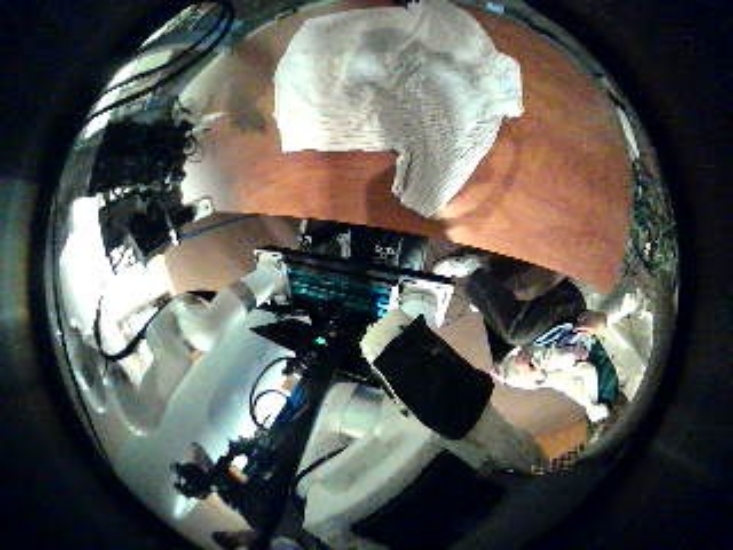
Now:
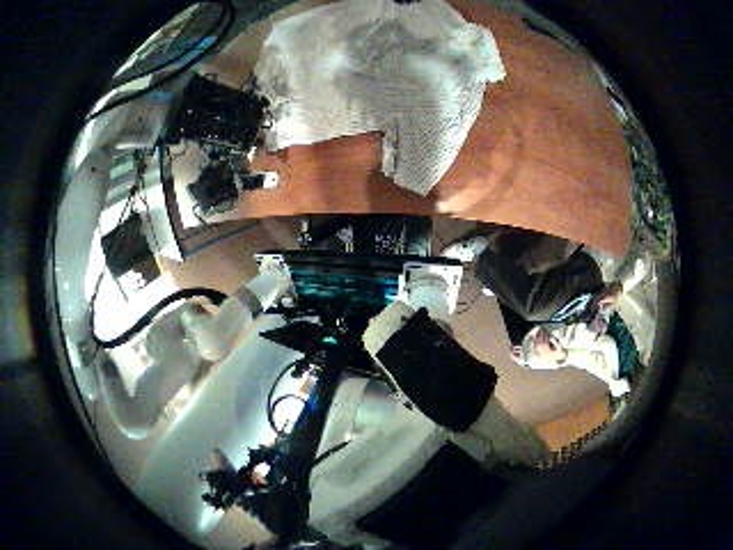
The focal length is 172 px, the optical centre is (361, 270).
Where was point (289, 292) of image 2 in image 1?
[284, 290]
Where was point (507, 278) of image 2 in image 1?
[494, 299]
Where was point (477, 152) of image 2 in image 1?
[483, 181]
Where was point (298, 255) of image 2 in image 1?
[297, 255]
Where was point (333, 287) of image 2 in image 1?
[327, 290]
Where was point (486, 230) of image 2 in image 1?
[480, 252]
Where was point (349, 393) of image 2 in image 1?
[338, 395]
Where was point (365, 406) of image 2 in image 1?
[352, 410]
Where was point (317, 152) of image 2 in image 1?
[329, 160]
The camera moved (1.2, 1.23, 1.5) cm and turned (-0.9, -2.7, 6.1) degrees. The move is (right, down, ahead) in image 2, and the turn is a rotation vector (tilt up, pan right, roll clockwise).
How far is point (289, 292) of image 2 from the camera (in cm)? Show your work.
Match in image 1: (284, 290)
Lens distortion: small
Corrected for the turn = (284, 290) rotated by (0.9, 2.7, -6.1) degrees = (296, 294)
Parallax in x = 296 - 289 = 7 px, too small to triangulate
Depth ≈ 53.5 cm
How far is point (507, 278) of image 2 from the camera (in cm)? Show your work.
Match in image 1: (494, 299)
Lens distortion: too large to triangulate
Depth ≈ 55.3 cm
